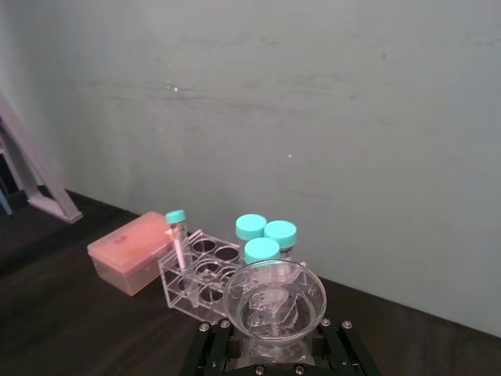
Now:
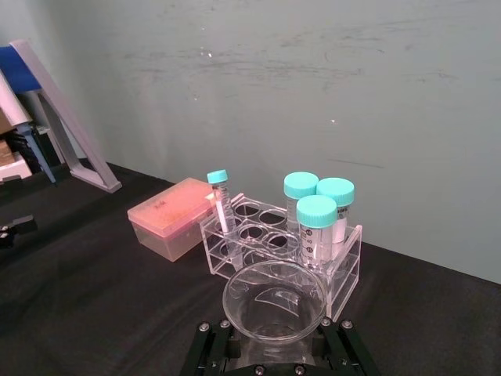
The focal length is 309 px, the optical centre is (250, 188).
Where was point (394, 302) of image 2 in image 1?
hidden
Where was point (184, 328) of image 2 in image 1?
[139, 364]
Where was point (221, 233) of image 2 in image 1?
[178, 269]
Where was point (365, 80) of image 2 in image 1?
[317, 122]
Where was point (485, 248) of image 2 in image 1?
[423, 275]
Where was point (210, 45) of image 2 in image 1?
[176, 81]
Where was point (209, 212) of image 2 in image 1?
[169, 247]
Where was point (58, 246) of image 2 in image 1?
[11, 281]
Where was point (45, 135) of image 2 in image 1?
[1, 156]
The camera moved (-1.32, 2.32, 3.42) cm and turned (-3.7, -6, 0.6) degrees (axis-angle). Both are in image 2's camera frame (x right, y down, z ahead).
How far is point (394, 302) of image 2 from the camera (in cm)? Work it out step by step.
Match in image 1: hidden, so can't triangulate
Depth ≈ 31.5 cm
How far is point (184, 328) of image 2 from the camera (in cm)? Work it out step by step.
Match in image 1: (139, 364)
Lens distortion: small
Corrected for the turn = (139, 364) rotated by (3.7, 6, -0.6) degrees = (179, 335)
Parallax in y = 335 − 328 = 7 px, too small to triangulate
Depth ≈ 31.7 cm
